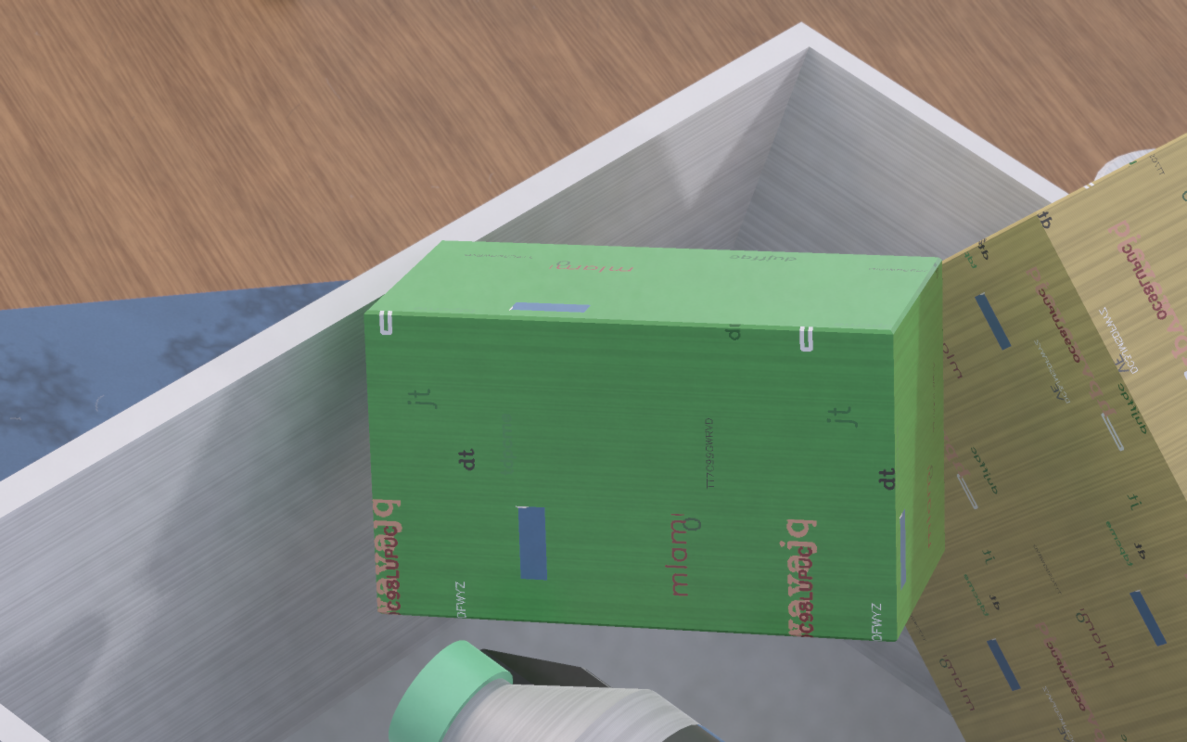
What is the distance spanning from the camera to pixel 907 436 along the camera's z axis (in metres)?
1.066

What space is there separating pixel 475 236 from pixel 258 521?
0.295 ft

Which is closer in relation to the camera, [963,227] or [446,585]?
[446,585]

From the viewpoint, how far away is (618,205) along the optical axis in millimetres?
1205

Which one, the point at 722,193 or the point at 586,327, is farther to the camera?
the point at 722,193

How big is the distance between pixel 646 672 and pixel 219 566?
204 mm

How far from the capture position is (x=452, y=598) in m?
1.088

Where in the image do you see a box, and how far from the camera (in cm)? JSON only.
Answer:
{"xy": [658, 438], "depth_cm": 106.3}

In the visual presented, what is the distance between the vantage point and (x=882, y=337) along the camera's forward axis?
104.3 cm

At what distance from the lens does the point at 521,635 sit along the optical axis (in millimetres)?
1289

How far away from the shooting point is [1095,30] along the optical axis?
2.990 metres

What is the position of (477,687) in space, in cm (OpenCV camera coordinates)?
(-2.7, 7.3, 105.3)

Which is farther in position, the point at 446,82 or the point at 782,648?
the point at 446,82

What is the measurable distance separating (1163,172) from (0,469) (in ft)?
1.221

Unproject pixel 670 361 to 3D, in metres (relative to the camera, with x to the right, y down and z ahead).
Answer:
(0.018, -0.002, 1.057)

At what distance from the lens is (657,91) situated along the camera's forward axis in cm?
278.1

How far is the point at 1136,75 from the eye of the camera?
2959mm

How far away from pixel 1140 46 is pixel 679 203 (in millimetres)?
1787
